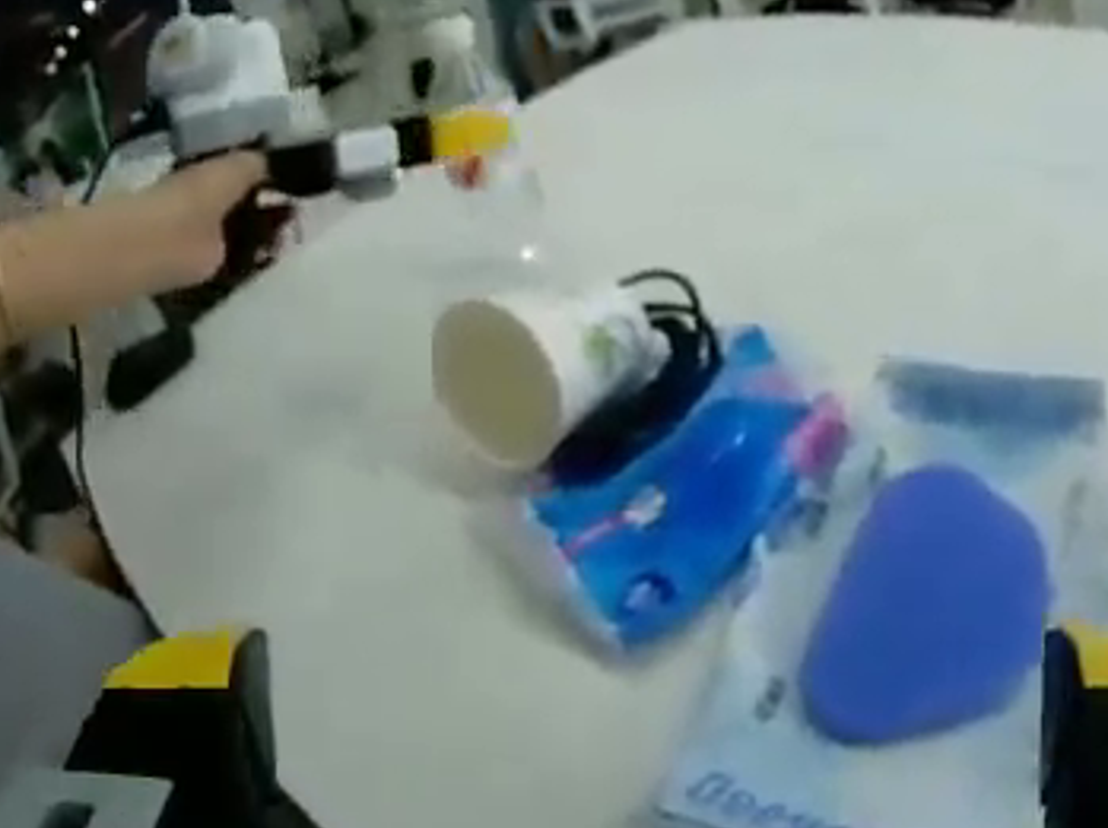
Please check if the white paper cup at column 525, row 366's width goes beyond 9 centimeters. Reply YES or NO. NO
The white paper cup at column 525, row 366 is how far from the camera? 25.4 centimeters or so.
